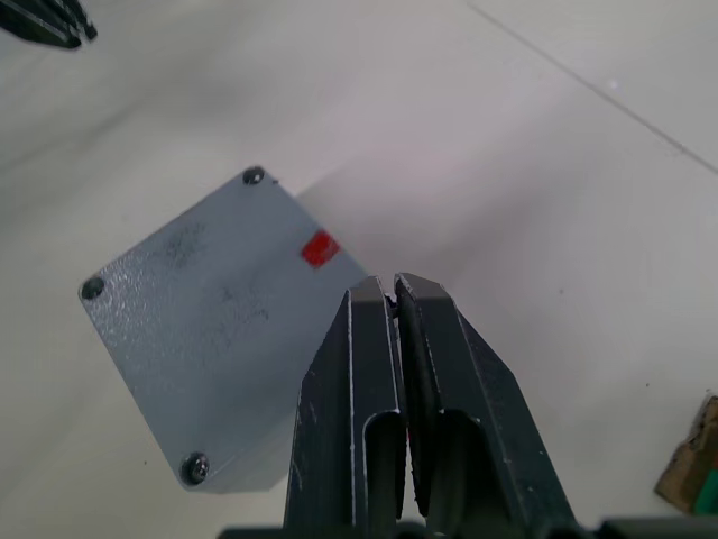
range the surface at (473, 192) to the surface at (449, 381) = 5.7 in
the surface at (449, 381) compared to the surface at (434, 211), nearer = The surface at (449, 381)
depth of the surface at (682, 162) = 7.5 in
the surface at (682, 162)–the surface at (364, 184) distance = 5.6 in
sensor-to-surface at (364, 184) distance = 8.0 in
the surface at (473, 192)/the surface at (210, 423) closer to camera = The surface at (210, 423)
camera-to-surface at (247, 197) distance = 5.7 in
